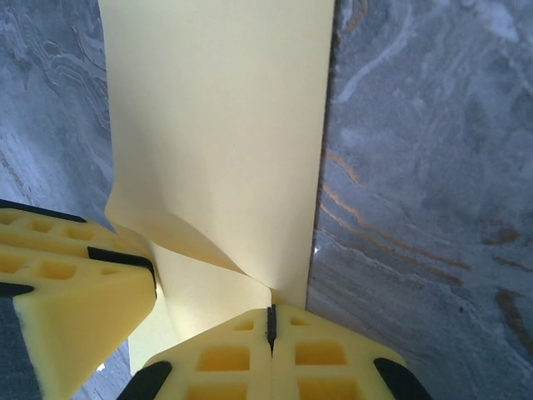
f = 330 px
The lateral move that lines the hand up with the yellow paper sheet seen at (217, 82) is 1.5 cm to the left.
Per the wrist feed, pointing the jaws at the yellow paper sheet seen at (217, 82) needs a move up.
